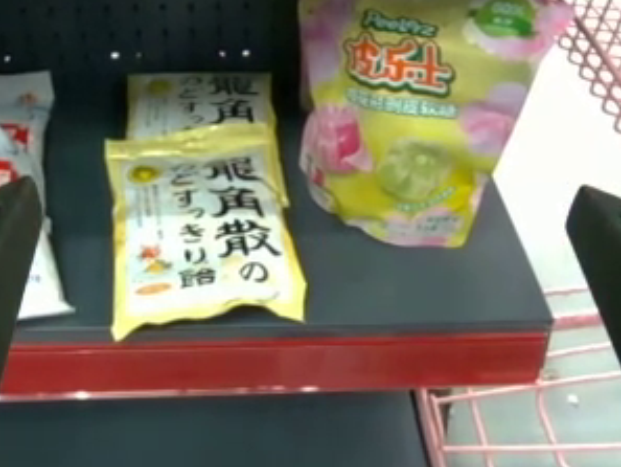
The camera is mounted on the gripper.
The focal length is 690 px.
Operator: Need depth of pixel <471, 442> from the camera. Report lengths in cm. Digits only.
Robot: 85.4
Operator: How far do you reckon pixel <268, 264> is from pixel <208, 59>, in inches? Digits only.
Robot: 9.6
